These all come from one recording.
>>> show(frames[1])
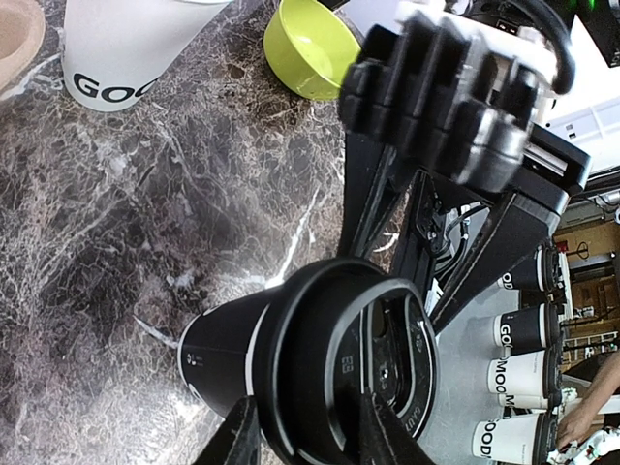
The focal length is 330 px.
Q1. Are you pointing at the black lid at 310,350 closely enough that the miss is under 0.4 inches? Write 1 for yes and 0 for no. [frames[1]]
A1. 0

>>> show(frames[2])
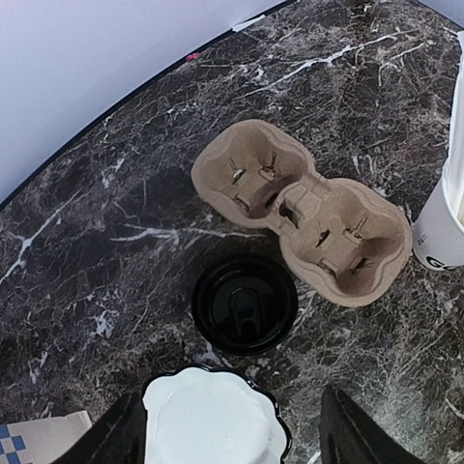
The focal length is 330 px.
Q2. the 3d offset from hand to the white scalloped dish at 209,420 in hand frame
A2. 0.7 inches left, 6.9 inches down and 4.4 inches forward, gripper frame.

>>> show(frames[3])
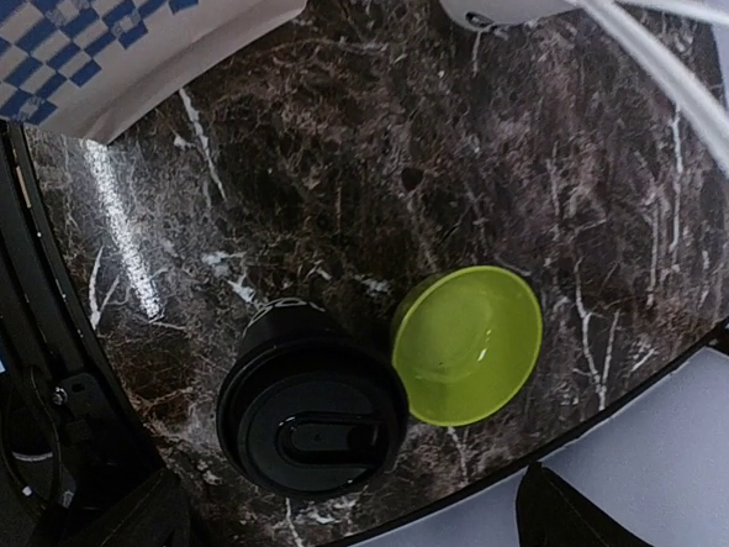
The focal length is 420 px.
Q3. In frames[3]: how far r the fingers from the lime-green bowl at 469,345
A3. Estimated at 9.0 inches.

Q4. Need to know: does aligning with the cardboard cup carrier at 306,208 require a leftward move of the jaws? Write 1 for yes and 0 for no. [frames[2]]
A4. 0

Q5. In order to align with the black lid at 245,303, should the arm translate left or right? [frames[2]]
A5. That's right.

